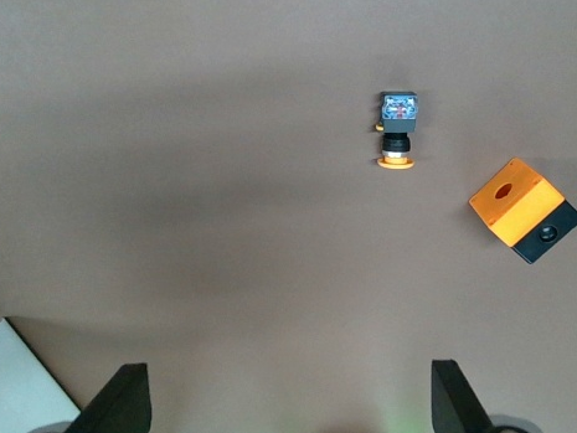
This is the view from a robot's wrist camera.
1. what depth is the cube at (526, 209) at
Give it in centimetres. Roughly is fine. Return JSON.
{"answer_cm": 45}
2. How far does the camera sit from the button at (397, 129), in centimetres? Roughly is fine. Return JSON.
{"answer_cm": 48}
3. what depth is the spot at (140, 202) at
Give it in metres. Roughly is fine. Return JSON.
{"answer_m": 0.56}
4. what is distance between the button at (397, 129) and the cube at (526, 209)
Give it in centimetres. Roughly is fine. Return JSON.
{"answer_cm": 15}
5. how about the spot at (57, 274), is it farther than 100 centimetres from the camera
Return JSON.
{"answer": false}
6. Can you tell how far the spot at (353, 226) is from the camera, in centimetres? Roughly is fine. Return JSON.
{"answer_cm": 55}
